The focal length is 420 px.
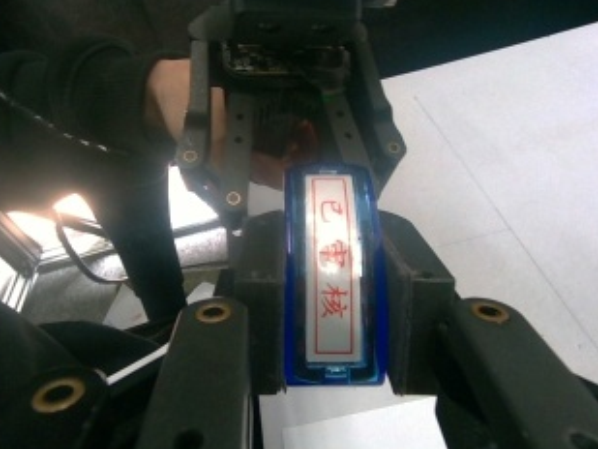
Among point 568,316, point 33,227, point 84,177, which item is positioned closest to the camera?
point 568,316

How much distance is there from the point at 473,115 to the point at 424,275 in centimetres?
38.0

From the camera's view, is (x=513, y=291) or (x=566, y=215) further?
(x=566, y=215)

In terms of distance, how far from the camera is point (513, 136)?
0.379 meters

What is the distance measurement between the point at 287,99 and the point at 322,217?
0.304 ft

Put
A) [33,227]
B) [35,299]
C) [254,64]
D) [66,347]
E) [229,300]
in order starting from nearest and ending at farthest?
[229,300] → [254,64] → [66,347] → [35,299] → [33,227]

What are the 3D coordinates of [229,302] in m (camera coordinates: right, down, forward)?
(-0.012, 0.013, 0.071)

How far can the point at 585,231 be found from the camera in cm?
29.9

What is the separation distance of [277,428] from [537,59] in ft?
1.466

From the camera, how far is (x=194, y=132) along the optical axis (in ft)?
0.485

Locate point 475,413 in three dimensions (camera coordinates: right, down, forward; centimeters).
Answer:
(2.6, 2.8, 6.3)

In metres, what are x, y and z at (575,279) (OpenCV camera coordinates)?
(0.179, 0.036, 0.276)

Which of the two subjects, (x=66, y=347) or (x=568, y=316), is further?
(x=66, y=347)

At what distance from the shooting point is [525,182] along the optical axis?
0.339m

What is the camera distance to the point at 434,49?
85.3 cm

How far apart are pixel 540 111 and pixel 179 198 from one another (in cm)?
123.3

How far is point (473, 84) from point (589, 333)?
0.285 m

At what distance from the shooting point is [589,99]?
391 mm

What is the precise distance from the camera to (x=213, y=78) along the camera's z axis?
162 mm

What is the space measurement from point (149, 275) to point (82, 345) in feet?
0.570

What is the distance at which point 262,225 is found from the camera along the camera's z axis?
10.0 cm

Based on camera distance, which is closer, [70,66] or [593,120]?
[70,66]

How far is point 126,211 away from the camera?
42.7 centimetres
